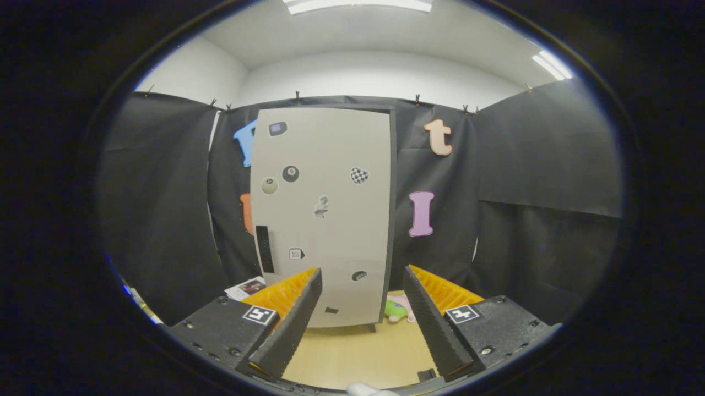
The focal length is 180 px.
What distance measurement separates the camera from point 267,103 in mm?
964

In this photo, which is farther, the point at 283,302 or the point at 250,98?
the point at 250,98

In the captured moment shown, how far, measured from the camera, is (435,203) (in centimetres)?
100.5

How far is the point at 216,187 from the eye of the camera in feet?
3.018

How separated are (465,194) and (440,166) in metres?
0.270

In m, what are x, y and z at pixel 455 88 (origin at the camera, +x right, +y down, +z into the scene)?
(0.799, -1.047, 0.987)

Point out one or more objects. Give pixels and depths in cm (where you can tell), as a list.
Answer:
- wooden floor (352,352)
- plush toy (398,308): 67.4 cm
- shoe cabinet (325,214)

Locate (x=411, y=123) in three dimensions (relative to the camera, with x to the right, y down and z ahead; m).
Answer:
(0.343, -0.560, 1.004)

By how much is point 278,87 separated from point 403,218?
1.454m

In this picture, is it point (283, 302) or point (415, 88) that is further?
point (415, 88)

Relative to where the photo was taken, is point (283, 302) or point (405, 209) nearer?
point (283, 302)

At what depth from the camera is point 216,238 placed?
919 mm

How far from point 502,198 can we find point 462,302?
0.979 metres

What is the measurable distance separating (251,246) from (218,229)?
0.989 feet

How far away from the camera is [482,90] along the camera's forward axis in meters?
0.966

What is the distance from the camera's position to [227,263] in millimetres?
935

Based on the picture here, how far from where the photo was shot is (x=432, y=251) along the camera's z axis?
1.027 m

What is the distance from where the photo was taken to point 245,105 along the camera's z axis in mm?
962
